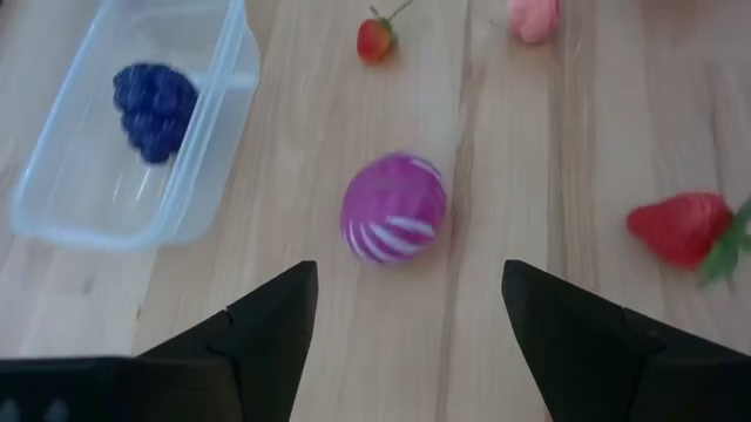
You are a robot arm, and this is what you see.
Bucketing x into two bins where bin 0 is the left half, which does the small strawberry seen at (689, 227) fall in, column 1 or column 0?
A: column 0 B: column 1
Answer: B
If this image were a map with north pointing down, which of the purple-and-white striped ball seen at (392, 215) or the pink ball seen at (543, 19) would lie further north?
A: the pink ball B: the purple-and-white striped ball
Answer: B
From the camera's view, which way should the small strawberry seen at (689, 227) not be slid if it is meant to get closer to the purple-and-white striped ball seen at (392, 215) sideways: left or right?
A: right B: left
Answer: A
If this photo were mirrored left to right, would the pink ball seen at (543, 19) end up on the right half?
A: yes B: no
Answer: B
